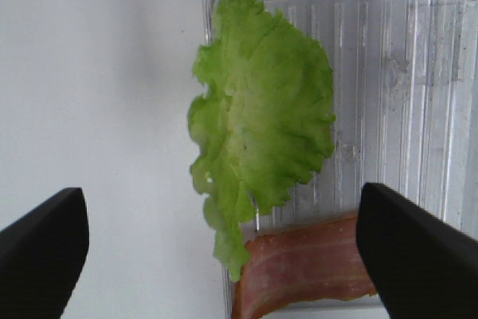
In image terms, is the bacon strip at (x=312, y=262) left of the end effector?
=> no
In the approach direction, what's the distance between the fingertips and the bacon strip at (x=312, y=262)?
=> Estimated 0.069 metres.
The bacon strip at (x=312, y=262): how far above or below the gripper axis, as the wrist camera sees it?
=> I'd say 0.081 metres down.
